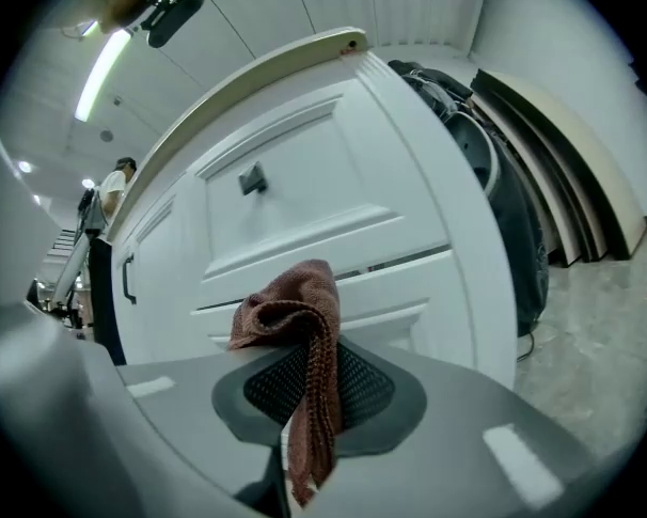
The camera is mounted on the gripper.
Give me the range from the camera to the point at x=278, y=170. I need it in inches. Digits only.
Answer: 6.2
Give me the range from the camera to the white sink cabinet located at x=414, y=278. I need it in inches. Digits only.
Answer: 4.4
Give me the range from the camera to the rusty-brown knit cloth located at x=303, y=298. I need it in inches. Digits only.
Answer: 4.1
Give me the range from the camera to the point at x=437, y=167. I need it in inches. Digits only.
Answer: 4.3
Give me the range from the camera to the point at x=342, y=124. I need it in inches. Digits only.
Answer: 5.4
